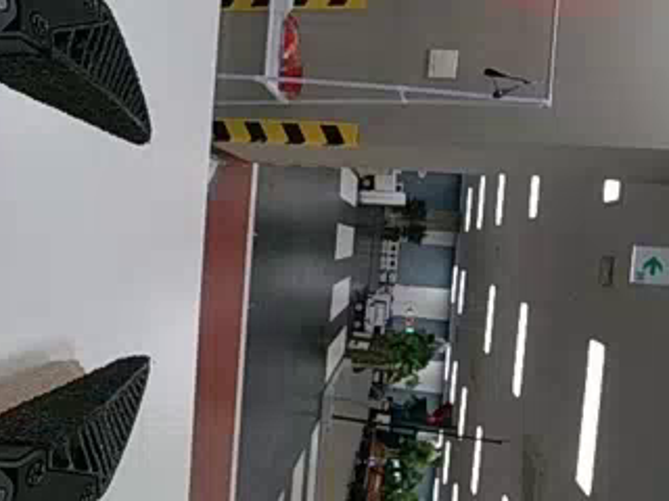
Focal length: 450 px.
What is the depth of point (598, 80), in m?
1.887
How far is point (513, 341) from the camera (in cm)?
683.0
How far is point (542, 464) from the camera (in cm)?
496.7
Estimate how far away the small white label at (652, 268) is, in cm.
276.1
